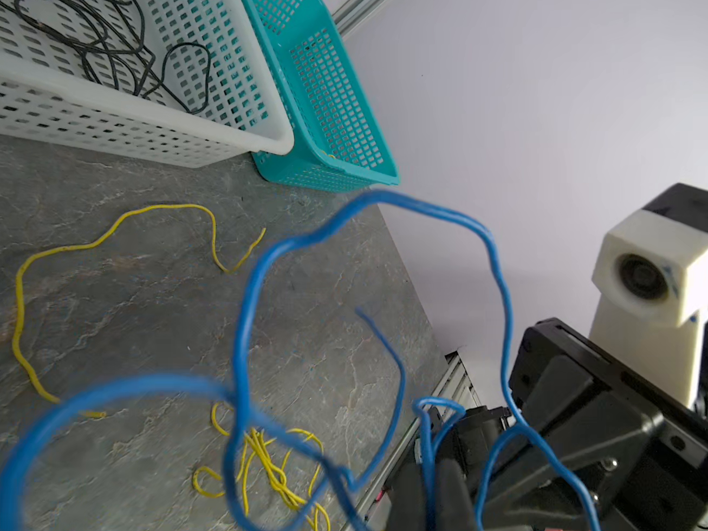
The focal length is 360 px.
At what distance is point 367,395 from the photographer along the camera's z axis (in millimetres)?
497

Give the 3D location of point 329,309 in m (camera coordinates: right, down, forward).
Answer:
(-0.029, 0.057, 0.512)

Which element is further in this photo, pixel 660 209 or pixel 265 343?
pixel 265 343

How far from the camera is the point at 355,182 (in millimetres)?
605

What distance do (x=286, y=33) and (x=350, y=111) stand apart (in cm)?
17.4

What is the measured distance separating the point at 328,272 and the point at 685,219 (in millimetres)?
460

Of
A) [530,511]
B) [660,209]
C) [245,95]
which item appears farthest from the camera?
[245,95]

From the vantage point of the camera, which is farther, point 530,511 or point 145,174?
point 145,174

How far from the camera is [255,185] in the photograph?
50.3cm

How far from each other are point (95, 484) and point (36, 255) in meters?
0.145

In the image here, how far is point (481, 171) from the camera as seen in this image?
741 mm

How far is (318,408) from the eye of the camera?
42.3 cm

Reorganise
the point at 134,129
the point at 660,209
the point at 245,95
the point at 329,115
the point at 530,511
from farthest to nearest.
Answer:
the point at 329,115 → the point at 245,95 → the point at 134,129 → the point at 530,511 → the point at 660,209

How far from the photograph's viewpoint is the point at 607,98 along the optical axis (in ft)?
2.024

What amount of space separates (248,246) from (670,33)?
2.518 feet

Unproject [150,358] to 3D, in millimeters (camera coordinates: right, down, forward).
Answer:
(-153, 69, 316)

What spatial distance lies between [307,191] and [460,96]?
1.308 feet

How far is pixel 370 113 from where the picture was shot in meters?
0.658

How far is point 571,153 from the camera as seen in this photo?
65.6 cm

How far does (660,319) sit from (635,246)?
0.094 ft

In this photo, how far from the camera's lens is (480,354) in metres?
0.788

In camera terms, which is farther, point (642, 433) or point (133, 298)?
point (133, 298)

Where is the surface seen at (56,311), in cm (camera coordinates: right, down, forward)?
(-19.4, 3.0, 28.6)
